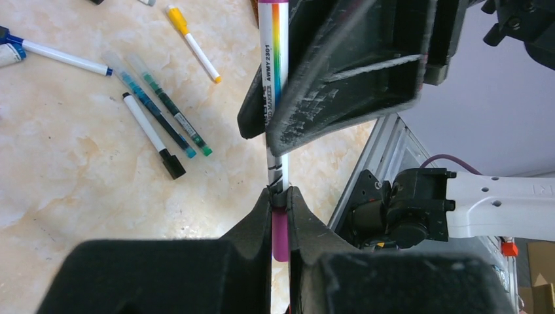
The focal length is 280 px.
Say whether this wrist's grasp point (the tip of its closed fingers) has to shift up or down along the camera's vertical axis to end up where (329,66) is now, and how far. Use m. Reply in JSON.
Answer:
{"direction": "up", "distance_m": 0.056}

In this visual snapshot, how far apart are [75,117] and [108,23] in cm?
12.2

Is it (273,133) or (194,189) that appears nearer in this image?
(273,133)

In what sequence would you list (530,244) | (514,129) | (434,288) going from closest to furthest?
(434,288), (514,129), (530,244)

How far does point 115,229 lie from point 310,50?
0.245 meters

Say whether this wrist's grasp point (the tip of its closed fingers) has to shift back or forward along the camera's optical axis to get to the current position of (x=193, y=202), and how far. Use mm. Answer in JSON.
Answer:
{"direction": "forward", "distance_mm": 160}

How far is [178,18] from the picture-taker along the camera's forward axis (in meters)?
0.359

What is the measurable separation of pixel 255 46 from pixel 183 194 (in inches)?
10.40

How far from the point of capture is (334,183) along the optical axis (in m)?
0.453

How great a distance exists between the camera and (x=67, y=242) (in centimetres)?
23.5

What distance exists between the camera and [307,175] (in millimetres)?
423

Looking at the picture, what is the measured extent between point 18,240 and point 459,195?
417 mm

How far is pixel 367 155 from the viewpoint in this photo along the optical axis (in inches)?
20.70

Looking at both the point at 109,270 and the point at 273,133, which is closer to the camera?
the point at 109,270

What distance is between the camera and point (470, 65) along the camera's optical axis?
1.674 ft

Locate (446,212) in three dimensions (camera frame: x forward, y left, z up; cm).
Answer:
(31.2, -18.2, -6.2)

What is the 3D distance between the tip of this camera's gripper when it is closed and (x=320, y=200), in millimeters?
283

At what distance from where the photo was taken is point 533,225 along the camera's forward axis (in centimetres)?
28.1

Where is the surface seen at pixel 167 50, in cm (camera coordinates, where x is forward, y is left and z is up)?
(34.9, 14.3, 13.3)

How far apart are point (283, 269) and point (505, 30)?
0.193 m

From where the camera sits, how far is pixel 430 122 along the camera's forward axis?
616 mm

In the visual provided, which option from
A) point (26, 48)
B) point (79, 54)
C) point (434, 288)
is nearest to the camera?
point (434, 288)

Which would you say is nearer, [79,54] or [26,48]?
[26,48]

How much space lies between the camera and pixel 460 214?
306mm

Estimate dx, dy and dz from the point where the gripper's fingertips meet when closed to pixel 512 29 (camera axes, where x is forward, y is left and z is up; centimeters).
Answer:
(1.6, -13.6, 9.4)

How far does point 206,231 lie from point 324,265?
29.5cm

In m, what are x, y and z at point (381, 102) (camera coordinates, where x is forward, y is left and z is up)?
(0.139, -0.049, 0.027)
